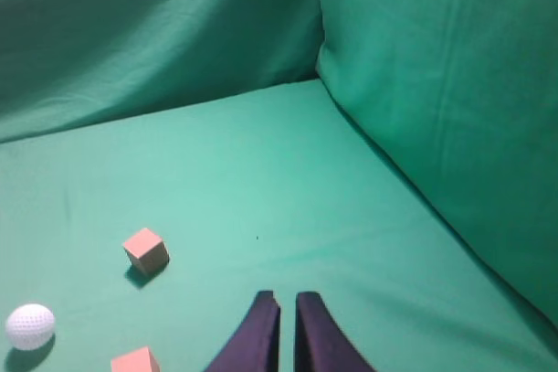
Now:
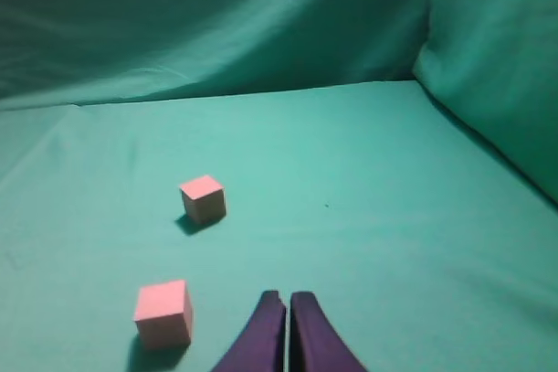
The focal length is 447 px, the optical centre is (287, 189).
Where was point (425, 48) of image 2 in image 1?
[323, 49]
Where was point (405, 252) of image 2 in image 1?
[324, 276]
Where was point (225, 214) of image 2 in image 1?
[168, 260]
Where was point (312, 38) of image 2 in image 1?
[218, 50]
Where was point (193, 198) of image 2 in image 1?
[137, 257]
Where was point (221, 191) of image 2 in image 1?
[161, 243]
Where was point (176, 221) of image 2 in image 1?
[125, 274]
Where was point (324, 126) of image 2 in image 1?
[243, 146]
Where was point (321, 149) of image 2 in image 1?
[243, 174]
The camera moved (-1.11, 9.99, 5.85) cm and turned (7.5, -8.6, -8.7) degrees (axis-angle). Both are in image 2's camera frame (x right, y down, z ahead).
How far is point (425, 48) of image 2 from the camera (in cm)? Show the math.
In image 1: (323, 49)
Lens distortion: small
Without the rotation = (323, 49) rotated by (-7.5, 8.6, 8.7) degrees = (406, 120)
Disparity in y = 120 - 48 = 72 px
Pixels from centre = 120 - 189 = -69 px
Depth = (focal length · move down - pixels from centre · move ahead) / disparity = (447 · 9.99 - (-69) · 5.85) / 72 = (4465.53 - (-403.65)) / 72 = 4869.18 / 72 = 67.6 cm
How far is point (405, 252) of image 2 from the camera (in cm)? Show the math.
In image 1: (324, 276)
Lens distortion: small
Without the rotation = (324, 276) rotated by (-7.5, 8.6, 8.7) degrees = (376, 352)
Disparity in y = 352 - 252 = 100 px
Pixels from centre = 352 - 189 = 163 px
Depth = (focal length · move down - pixels from centre · move ahead) / disparity = (447 · 9.99 - 163 · 5.85) / 100 = (4465.53 - 953.55) / 100 = 3511.98 / 100 = 35.1 cm
